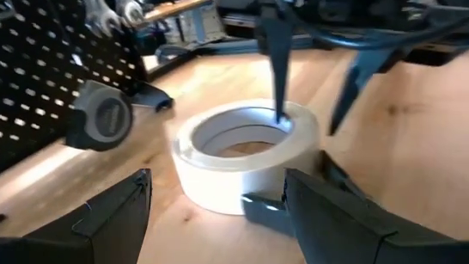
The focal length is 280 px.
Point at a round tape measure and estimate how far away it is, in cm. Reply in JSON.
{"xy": [98, 120], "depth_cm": 26.5}
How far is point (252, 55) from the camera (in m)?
0.543
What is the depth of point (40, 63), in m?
0.321
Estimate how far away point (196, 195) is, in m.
0.207
